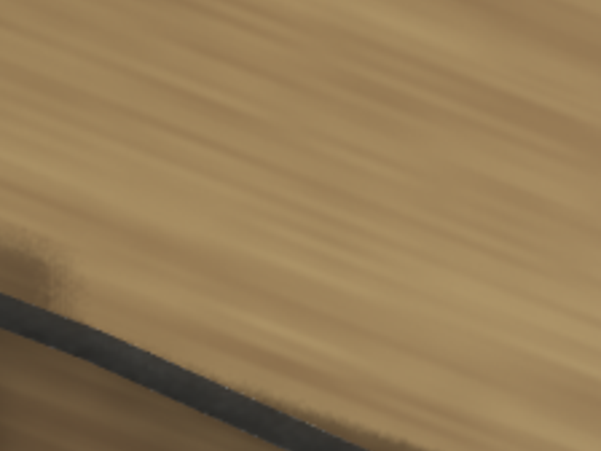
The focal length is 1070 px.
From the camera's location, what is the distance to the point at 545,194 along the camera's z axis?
144 mm

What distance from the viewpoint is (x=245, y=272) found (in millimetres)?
145

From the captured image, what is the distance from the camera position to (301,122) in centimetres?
14.5

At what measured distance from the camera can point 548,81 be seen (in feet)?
0.472

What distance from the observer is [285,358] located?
145mm

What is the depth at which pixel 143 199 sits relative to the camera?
14.6 centimetres

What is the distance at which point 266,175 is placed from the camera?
0.477ft
